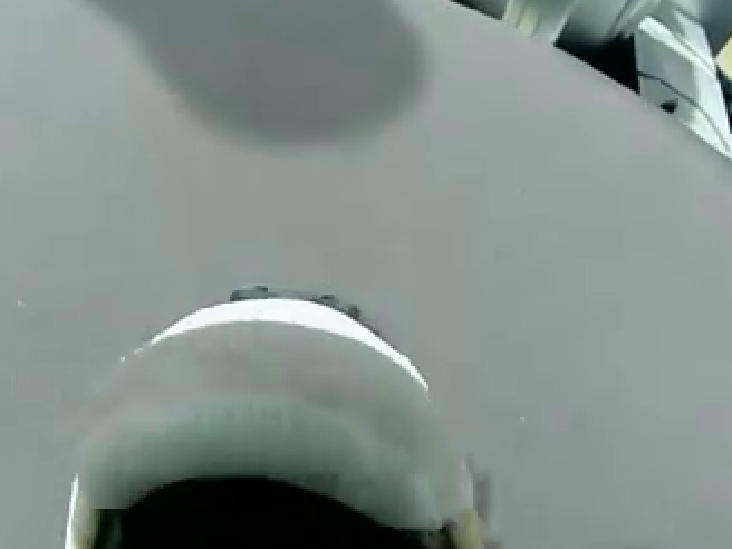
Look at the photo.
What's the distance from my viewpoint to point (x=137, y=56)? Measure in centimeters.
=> approx. 20.0 centimeters
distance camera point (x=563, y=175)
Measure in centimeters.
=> approx. 20.9 centimeters
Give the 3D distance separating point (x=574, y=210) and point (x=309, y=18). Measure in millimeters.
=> approx. 164 millimeters
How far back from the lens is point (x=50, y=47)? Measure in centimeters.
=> approx. 19.6 centimeters
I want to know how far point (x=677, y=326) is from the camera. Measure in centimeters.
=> approx. 19.1 centimeters
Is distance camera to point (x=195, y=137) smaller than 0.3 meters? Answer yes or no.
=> yes
